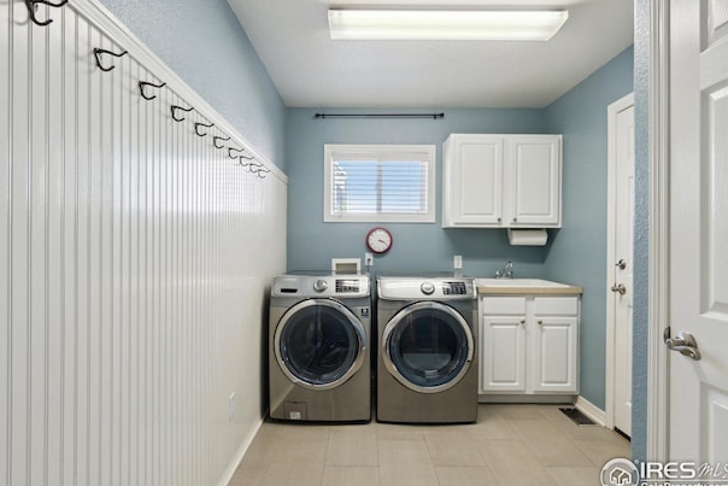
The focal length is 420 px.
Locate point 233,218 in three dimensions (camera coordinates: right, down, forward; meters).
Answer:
(-0.68, -0.12, 2.17)

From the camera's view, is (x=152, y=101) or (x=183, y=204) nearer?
(x=152, y=101)

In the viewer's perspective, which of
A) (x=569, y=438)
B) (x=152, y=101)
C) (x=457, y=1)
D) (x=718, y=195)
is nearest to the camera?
(x=718, y=195)

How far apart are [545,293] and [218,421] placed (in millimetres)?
2394

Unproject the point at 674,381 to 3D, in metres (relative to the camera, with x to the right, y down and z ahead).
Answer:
(0.93, 0.41, 1.24)

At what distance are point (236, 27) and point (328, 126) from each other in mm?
1558

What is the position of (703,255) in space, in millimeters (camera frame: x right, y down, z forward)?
(929, 33, 1146)

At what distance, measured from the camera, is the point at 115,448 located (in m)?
1.11

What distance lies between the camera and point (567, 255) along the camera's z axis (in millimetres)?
3362

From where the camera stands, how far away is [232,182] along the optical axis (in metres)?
2.14

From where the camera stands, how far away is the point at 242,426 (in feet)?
7.76

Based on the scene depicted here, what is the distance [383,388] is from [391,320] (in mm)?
478

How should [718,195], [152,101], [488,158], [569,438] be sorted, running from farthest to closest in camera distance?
[488,158]
[569,438]
[152,101]
[718,195]

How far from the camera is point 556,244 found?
3.55 meters

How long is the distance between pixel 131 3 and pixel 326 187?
2.60m

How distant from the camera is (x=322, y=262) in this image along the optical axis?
150 inches

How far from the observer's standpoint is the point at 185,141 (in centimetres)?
156

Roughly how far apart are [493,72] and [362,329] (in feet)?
6.76

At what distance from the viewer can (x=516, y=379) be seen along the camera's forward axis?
314 cm

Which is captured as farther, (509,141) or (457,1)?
(509,141)

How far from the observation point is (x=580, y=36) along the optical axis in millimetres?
2507

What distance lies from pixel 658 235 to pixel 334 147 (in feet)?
9.51

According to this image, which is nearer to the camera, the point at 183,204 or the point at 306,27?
the point at 183,204
